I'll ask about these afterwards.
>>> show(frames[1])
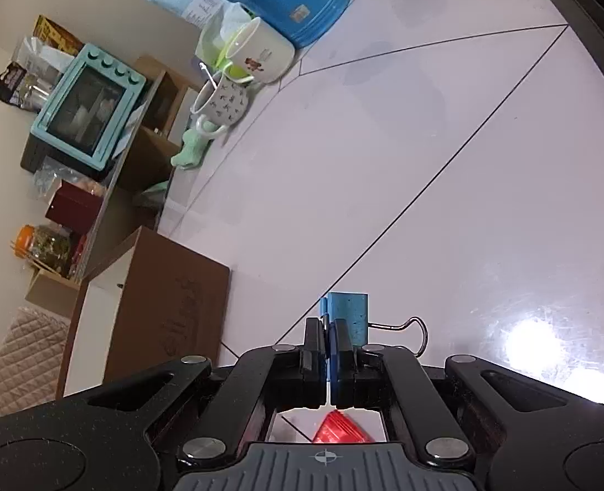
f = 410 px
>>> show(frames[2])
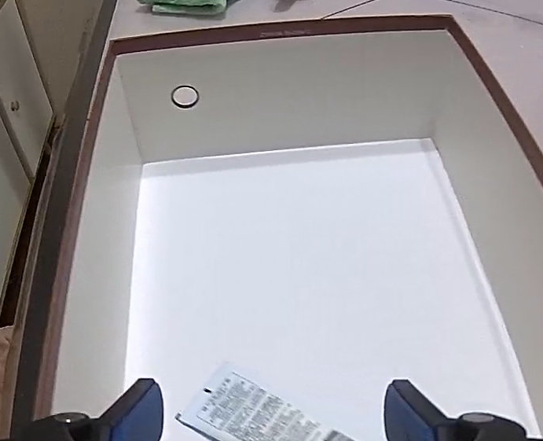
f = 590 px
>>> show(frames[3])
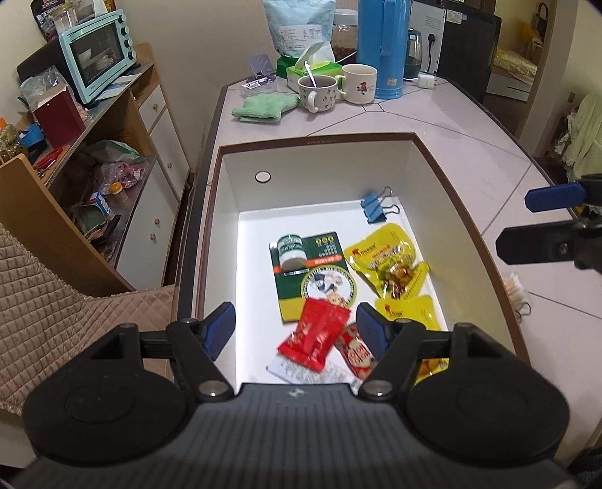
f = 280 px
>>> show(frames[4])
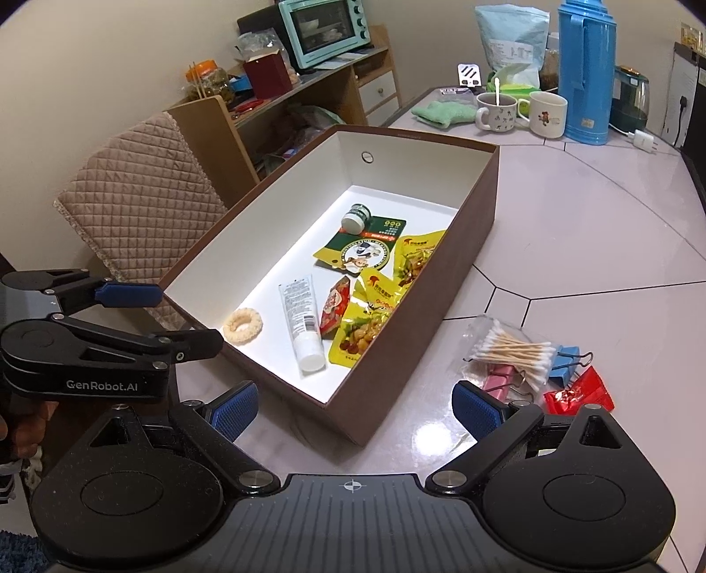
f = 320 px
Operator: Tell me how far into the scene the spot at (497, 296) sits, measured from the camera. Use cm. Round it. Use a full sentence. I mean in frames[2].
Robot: The range from the camera to the spot at (497, 296) is 35 cm.
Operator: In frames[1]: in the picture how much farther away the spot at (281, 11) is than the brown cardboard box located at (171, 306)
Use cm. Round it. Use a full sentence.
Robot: Subtracting the depth of the brown cardboard box located at (171, 306) from that of the spot at (281, 11) gives 13 cm.
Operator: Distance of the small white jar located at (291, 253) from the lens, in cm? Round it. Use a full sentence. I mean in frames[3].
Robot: The small white jar located at (291, 253) lies at roughly 32 cm from the camera.
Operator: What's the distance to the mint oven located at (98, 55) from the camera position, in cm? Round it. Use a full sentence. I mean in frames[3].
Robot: The estimated depth of the mint oven located at (98, 55) from the camera is 68 cm.
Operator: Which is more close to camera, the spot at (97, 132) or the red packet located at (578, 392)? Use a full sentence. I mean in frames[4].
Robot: Of the spot at (97, 132) and the red packet located at (578, 392), the one in front from the camera's view is the red packet located at (578, 392).
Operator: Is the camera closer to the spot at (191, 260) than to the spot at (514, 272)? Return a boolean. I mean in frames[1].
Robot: False
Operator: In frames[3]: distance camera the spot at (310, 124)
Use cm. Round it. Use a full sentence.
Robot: The image puts the spot at (310, 124) at a depth of 54 cm.
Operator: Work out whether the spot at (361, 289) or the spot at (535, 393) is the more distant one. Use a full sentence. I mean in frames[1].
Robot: When the spot at (361, 289) and the spot at (535, 393) are compared by camera distance, the farther is the spot at (361, 289).
